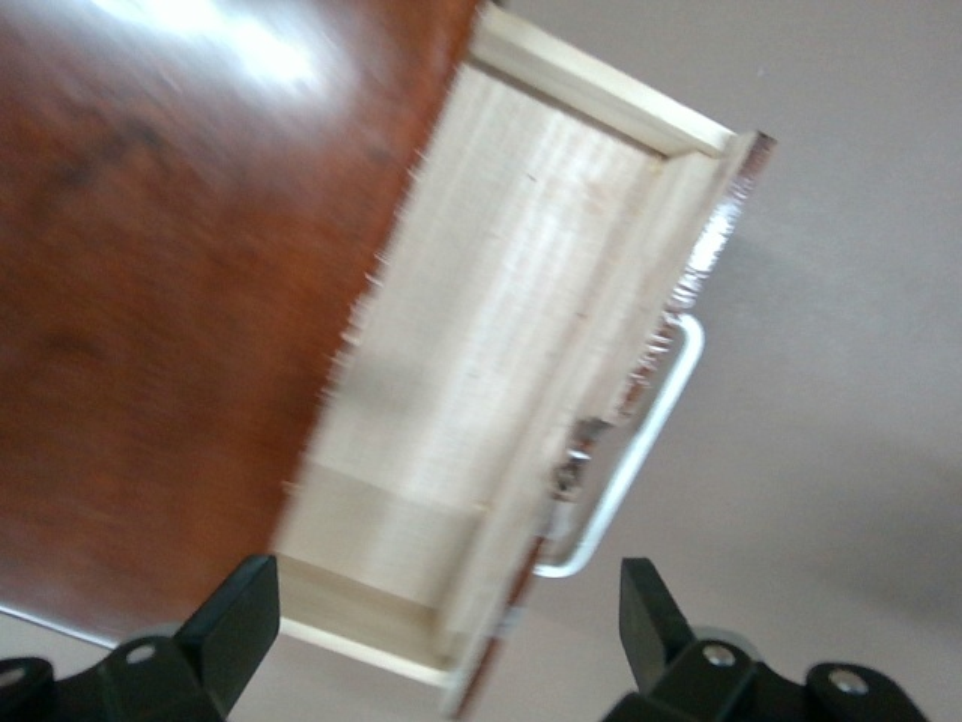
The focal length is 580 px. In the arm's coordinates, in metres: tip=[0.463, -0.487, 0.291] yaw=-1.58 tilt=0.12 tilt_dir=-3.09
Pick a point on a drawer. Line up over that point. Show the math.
Drawer: at (573, 206)
Going straight down, the gripper lands at: (465, 411)
Offset right in the picture ≈ 0.061 m
Offset up in the picture ≈ 0.113 m
Picture right, in the arm's axes = (cos(yaw), sin(yaw)) = (cos(-1.58), sin(-1.58)) = (-0.009, -1.000)
Picture up, in the arm's axes = (-sin(yaw), cos(yaw)) = (1.000, -0.009)
Move = offset right * picture right + offset up * picture up = 0.061 * (-0.009, -1.000) + 0.113 * (1.000, -0.009) = (0.112, -0.062) m
Target = tip + move = (0.463, -0.487) + (0.112, -0.062) = (0.575, -0.549) m
Distance to move = sqrt(0.112^2 + (-0.062)^2) = 0.128 m
Lined up to begin with (within 0.02 m)? 0.128 >= 0.02, so no
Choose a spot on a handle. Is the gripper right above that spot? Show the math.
Handle: at (623, 482)
Going straight down, the gripper lands at: (465, 411)
Offset right in the picture ≈ 0.086 m
Offset up in the picture ≈ -0.034 m
Picture right, in the arm's axes = (cos(yaw), sin(yaw)) = (cos(-1.58), sin(-1.58)) = (-0.009, -1.000)
Picture up, in the arm's axes = (-sin(yaw), cos(yaw)) = (1.000, -0.009)
Move = offset right * picture right + offset up * picture up = 0.086 * (-0.009, -1.000) + (-0.034) * (1.000, -0.009) = (-0.035, -0.086) m
Target = tip + move = (0.463, -0.487) + (-0.035, -0.086) = (0.428, -0.573) m
Distance to move = sqrt((-0.035)^2 + (-0.086)^2) = 0.093 m
Lined up (within 0.02 m)? 0.093 >= 0.02, so no
